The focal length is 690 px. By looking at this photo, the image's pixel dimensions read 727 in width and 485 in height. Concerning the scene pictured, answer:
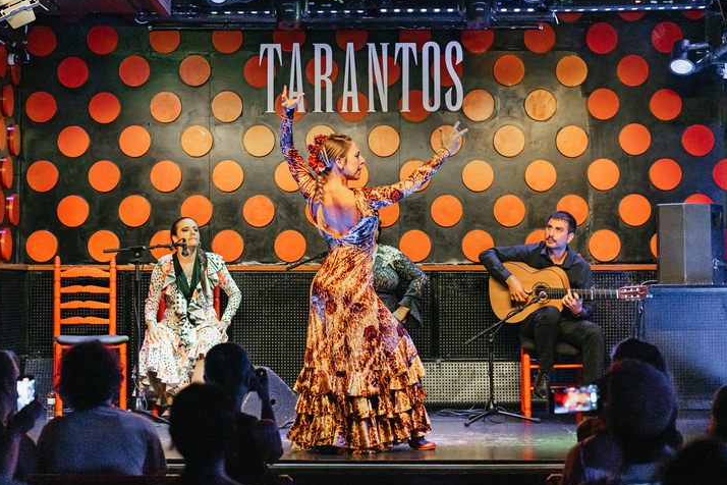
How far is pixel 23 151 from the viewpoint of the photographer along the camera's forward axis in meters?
6.34

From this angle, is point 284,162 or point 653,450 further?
point 284,162

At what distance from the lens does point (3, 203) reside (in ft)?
19.7

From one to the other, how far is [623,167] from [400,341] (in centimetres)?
341

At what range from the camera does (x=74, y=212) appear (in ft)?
20.7

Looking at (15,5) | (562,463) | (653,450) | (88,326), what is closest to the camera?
(653,450)

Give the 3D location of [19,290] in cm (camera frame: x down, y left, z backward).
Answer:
(43, 307, -611)

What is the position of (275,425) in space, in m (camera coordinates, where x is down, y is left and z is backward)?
(0.64, 0.31, -2.39)

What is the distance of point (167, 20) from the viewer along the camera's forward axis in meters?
6.18

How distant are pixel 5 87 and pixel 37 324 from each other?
2.14m

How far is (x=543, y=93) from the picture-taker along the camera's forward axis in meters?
6.32

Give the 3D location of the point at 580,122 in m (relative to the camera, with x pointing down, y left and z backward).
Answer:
(-1.10, -2.00, -6.31)

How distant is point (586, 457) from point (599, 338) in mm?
3473

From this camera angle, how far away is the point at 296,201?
20.7 ft

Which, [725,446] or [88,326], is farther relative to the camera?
[88,326]

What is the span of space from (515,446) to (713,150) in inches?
146

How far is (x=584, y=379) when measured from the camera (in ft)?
17.2

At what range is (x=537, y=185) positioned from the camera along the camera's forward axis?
6.27m

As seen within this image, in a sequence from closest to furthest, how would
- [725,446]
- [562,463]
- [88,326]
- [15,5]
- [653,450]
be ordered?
[725,446], [653,450], [562,463], [15,5], [88,326]

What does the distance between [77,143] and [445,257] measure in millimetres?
3550

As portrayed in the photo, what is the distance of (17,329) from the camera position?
604 centimetres

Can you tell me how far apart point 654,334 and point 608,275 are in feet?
2.07

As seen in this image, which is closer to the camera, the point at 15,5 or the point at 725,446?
the point at 725,446
